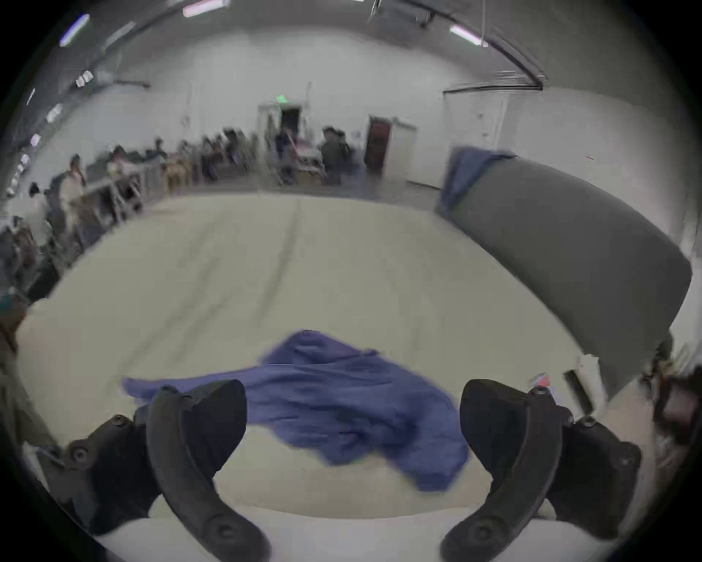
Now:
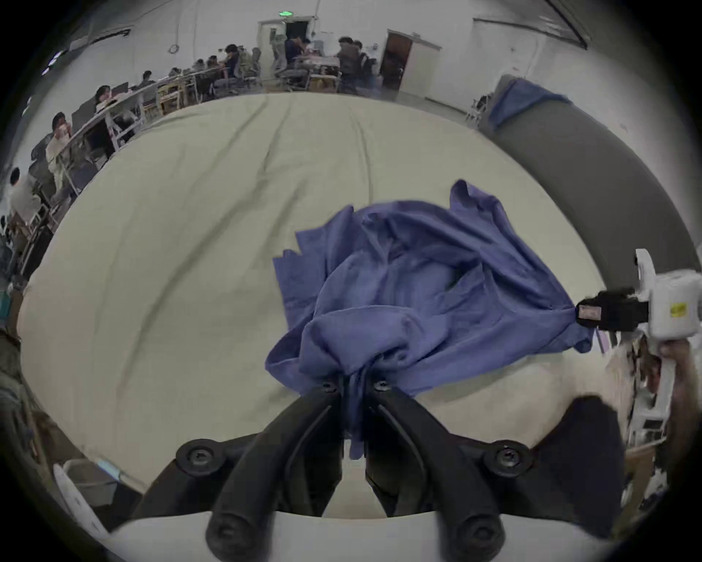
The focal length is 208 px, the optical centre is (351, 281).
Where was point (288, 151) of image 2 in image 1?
[220, 272]
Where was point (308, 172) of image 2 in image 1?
[224, 294]
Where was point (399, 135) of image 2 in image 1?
[328, 244]
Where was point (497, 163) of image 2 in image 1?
[440, 250]
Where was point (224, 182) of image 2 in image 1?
[170, 296]
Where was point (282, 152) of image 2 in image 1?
[215, 273]
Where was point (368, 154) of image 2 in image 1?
[281, 273]
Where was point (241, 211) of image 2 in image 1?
[171, 324]
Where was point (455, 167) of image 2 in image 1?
[373, 270]
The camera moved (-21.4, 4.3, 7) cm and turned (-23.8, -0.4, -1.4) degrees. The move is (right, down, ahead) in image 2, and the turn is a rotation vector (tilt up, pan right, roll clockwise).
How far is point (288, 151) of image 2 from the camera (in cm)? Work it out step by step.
In image 1: (220, 272)
Lens distortion: too large to triangulate
Depth ≈ 36.6 cm
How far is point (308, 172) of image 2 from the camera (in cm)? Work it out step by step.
In image 1: (224, 294)
Lens distortion: too large to triangulate
Depth ≈ 33.2 cm
